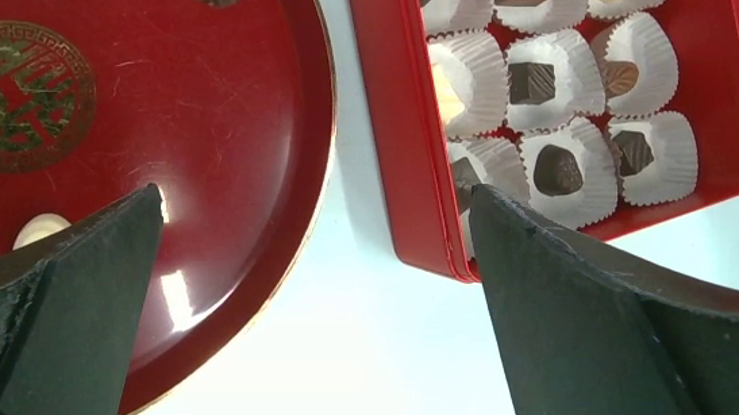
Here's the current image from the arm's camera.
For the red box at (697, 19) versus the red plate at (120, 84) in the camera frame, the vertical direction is up.
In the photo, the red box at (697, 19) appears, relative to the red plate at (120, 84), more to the right.
